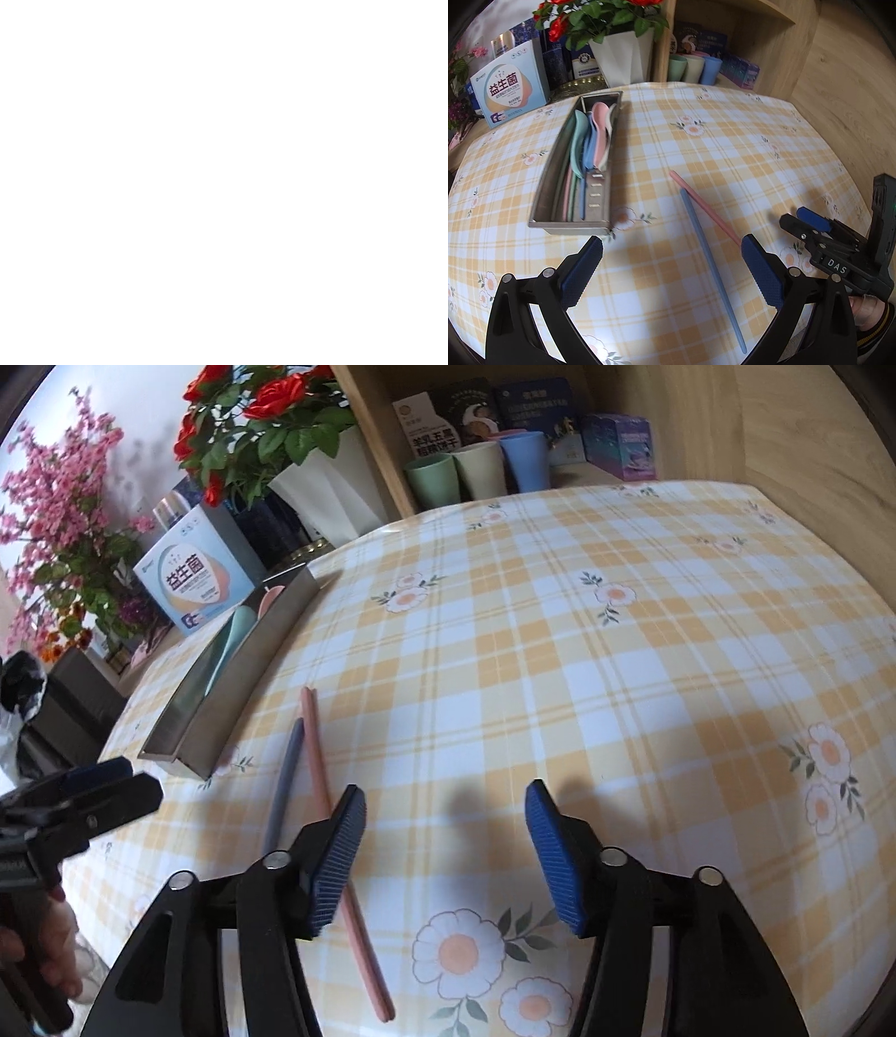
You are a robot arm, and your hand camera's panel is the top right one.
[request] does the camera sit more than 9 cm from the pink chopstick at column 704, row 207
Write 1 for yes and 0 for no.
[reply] 1
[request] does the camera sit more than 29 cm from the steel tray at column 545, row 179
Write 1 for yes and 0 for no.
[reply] 0
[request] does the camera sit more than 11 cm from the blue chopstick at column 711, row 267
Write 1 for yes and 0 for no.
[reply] 1
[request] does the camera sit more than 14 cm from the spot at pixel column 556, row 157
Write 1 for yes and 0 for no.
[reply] 1
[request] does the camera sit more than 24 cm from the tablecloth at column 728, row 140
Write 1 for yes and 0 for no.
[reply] 1
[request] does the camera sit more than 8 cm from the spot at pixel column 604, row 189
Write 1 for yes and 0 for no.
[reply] 1
